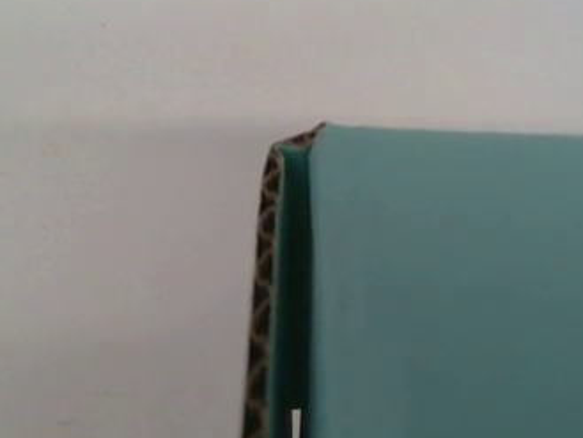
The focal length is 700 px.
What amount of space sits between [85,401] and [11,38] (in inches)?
4.32

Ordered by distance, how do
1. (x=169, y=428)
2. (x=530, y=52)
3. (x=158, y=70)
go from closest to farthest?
1. (x=169, y=428)
2. (x=158, y=70)
3. (x=530, y=52)

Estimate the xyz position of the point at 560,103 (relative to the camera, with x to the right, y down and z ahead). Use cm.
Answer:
(8.7, -3.7, 22.9)

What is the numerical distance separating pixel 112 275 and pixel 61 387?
0.030 meters

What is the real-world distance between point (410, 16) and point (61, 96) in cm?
11.6

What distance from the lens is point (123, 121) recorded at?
0.640 feet

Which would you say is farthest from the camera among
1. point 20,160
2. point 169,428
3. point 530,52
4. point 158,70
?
point 530,52

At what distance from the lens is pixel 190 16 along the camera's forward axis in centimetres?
21.9

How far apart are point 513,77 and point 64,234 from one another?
0.491 feet

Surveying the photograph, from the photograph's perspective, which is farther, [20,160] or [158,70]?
[158,70]

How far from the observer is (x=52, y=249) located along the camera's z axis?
0.563ft

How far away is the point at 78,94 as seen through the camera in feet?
0.646

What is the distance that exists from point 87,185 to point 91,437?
66 millimetres

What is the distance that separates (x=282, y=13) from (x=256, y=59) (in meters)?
0.022

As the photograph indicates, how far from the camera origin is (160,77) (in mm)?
205

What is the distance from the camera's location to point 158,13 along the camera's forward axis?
0.218 meters

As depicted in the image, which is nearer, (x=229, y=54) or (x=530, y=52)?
(x=229, y=54)

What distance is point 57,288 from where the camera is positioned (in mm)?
167

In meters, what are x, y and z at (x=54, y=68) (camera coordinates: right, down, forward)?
(-0.067, -0.042, 0.200)

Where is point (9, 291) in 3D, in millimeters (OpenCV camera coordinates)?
(-67, 17, 164)

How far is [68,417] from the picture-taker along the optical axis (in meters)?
0.152

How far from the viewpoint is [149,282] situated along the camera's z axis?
172 mm
